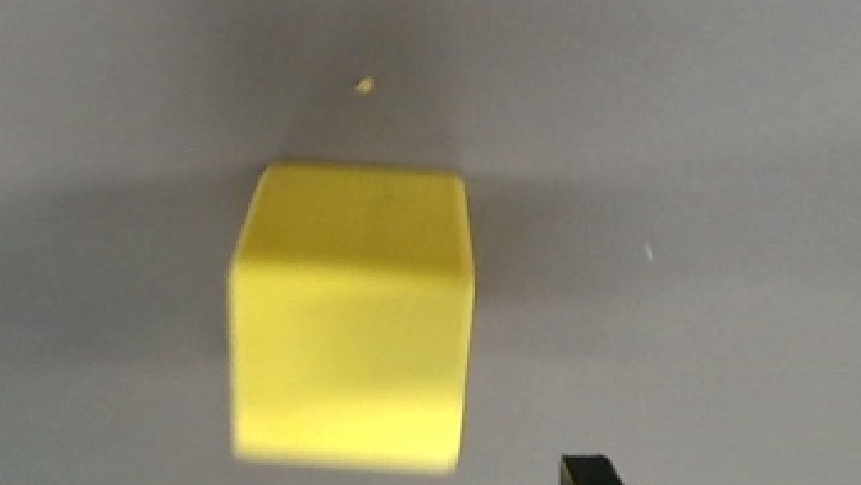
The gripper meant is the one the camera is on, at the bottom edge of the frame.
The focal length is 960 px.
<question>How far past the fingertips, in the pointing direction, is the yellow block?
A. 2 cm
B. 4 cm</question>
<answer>A. 2 cm</answer>
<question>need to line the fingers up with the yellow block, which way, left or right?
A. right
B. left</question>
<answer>A. right</answer>
